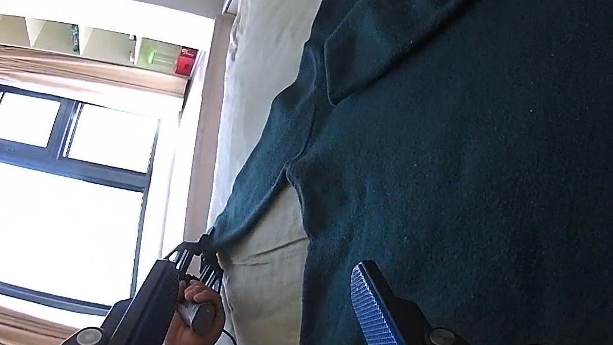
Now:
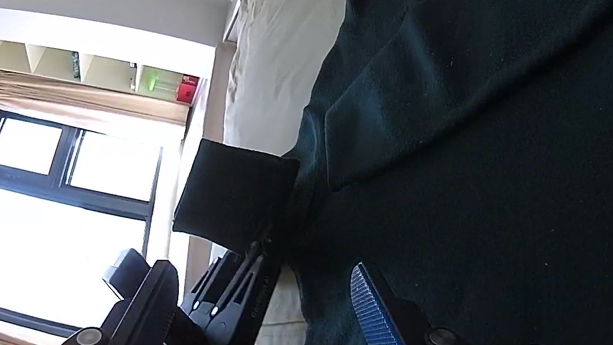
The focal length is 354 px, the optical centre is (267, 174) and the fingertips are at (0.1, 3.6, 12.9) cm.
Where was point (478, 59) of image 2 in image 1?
out of view
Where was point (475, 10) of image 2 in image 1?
out of view
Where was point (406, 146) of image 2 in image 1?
[398, 48]
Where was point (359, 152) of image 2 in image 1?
[356, 64]
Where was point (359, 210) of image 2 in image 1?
[358, 114]
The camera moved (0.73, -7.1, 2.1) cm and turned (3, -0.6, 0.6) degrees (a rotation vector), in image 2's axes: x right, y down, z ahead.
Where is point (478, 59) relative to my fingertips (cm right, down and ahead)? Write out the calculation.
Same point in image 1: out of view, so can't triangulate
Estimated depth ≈ 19.3 cm
Right of the camera ≈ 13.9 cm
Down from the camera ≈ -7.6 cm
From the fingertips = (right, down, depth) - fingertips = (13.9, -7.6, 19.3) - (0.1, 3.6, 12.9) = (13.8, -11.2, 6.4) cm
Between the fingers? no
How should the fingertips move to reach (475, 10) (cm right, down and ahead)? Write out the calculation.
Same point in image 1: out of view, so can't triangulate
Estimated depth ≈ 19.6 cm
Right of the camera ≈ 14.6 cm
Down from the camera ≈ -11.5 cm
From the fingertips = (right, down, depth) - fingertips = (14.6, -11.5, 19.6) - (0.1, 3.6, 12.9) = (14.5, -15.1, 6.7) cm
Between the fingers? no
